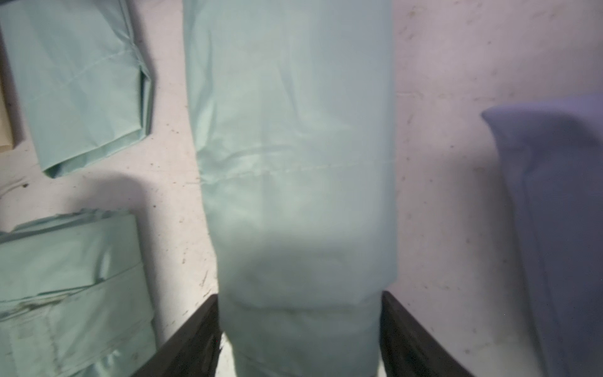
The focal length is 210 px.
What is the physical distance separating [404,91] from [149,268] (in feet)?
0.539

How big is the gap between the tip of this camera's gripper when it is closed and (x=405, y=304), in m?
0.048

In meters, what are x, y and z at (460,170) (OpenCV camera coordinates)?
(0.071, -0.006, 0.092)

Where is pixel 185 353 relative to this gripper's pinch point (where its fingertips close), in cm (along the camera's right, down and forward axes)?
(-3.6, -0.2, -2.9)

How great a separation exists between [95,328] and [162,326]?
0.112 feet

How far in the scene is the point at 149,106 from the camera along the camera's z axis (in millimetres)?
124

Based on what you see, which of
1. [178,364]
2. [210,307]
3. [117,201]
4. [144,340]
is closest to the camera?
[178,364]

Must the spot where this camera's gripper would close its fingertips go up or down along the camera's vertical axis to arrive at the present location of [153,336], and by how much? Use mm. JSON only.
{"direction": "down", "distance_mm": 27}

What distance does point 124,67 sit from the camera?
0.387 feet

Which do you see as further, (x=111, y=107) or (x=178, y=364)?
(x=111, y=107)

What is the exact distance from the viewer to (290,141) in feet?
0.228

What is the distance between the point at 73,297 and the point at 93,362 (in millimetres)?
28

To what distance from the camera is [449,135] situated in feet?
0.304

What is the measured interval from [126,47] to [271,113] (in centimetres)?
11.3

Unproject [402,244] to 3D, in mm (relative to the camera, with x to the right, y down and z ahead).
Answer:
(48, 24, 96)

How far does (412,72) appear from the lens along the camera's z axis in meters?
0.096

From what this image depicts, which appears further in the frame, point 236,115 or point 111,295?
point 111,295

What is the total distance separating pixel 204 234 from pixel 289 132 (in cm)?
8.0

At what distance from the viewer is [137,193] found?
12.8 centimetres

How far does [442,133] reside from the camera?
0.306 feet

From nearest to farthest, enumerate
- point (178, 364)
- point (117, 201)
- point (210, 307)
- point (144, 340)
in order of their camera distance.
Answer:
point (178, 364) → point (210, 307) → point (144, 340) → point (117, 201)

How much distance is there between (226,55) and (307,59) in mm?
28

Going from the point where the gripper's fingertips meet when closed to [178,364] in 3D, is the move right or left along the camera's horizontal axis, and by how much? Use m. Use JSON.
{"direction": "left", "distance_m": 0.036}

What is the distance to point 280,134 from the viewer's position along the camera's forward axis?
0.229 feet

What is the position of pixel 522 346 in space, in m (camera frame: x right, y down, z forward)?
(0.092, 0.061, 0.086)

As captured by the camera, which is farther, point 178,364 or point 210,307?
point 210,307

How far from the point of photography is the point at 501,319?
8.8 centimetres
